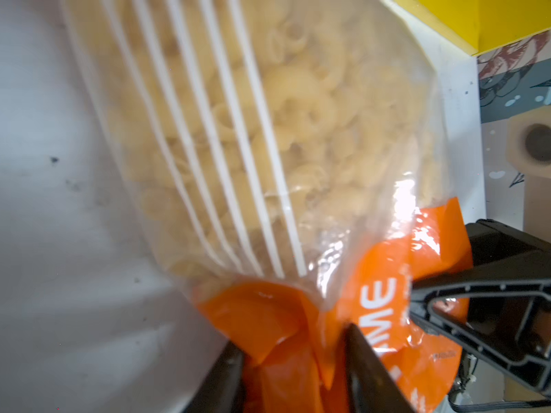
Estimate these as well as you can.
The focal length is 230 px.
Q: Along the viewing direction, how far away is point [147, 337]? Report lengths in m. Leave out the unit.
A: 0.09
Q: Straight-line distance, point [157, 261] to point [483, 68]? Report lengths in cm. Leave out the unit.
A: 67
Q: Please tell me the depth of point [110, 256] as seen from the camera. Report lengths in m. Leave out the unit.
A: 0.08
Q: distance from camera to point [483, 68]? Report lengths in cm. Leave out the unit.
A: 45
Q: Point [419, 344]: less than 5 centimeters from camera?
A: no
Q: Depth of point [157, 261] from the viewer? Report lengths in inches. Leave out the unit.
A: 4
